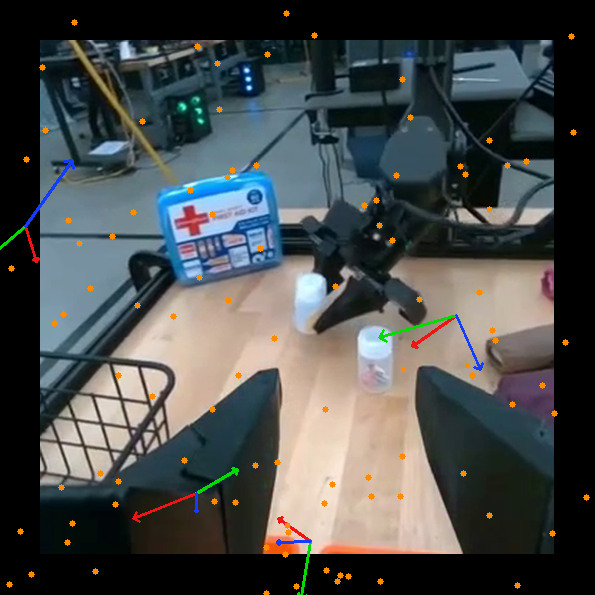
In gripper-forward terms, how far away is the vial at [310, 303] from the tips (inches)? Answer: 15.0 in
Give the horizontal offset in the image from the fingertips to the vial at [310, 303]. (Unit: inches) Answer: 0.3 in to the left
